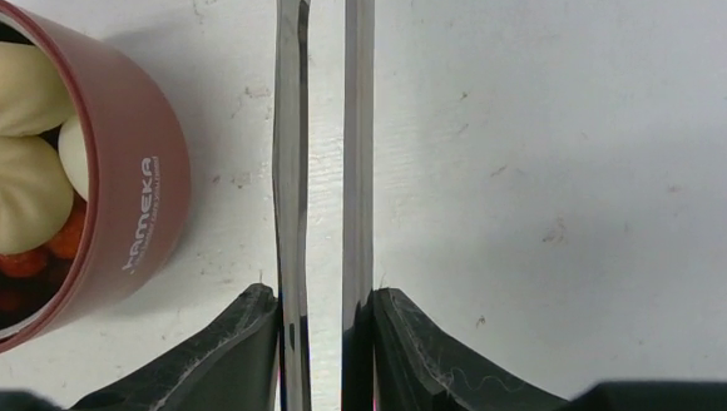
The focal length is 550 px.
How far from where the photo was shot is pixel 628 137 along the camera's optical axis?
25.5 cm

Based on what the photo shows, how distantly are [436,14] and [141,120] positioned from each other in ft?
0.474

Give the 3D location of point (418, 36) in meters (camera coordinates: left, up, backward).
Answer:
(-0.025, 0.080, -0.265)

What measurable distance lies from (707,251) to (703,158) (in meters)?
0.042

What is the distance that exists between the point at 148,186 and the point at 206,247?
70 mm

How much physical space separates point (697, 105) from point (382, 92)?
0.141 meters

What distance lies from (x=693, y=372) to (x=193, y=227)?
25.3cm

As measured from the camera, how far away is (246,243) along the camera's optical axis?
281mm

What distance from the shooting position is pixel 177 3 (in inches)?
11.05

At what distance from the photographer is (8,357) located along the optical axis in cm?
30.4

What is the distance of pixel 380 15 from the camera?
0.875 feet

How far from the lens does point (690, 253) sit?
0.253 metres

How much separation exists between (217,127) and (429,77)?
0.110m

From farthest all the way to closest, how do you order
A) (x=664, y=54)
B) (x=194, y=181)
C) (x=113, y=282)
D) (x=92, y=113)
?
(x=194, y=181), (x=664, y=54), (x=113, y=282), (x=92, y=113)

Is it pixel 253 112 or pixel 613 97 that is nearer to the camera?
pixel 613 97

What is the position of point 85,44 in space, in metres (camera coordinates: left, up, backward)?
(0.112, 0.065, -0.216)

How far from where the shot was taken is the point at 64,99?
219mm

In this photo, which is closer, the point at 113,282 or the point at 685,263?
the point at 113,282

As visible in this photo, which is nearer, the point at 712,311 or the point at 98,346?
the point at 712,311

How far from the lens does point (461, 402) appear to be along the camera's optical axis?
0.069 m

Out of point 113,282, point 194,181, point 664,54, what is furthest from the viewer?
point 194,181

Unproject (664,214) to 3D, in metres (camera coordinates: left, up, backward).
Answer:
(-0.137, -0.005, -0.254)

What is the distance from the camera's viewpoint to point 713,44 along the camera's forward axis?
0.249 metres
